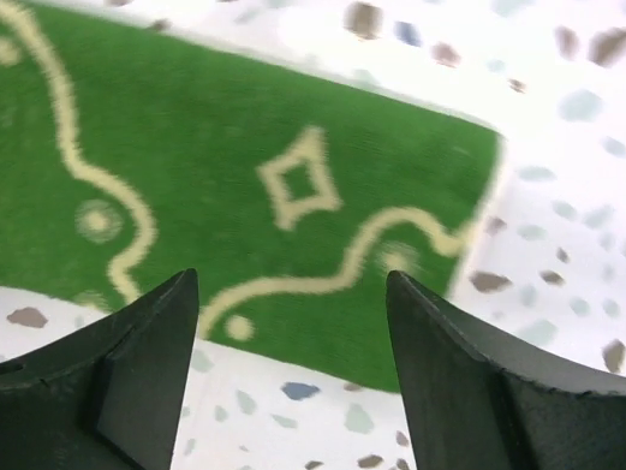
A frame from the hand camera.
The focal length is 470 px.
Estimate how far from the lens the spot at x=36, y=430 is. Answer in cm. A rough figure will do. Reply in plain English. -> It's roughly 6 cm from the lens.
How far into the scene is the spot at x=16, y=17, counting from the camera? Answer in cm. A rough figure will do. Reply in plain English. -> Somewhere near 18 cm.
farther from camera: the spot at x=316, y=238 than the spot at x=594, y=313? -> No.
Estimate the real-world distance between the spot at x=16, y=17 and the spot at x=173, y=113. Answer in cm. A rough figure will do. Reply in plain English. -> ~7 cm
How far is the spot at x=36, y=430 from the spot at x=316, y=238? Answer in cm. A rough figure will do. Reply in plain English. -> I'd say 16 cm.
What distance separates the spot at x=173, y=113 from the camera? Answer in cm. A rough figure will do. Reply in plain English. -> Roughly 20 cm.
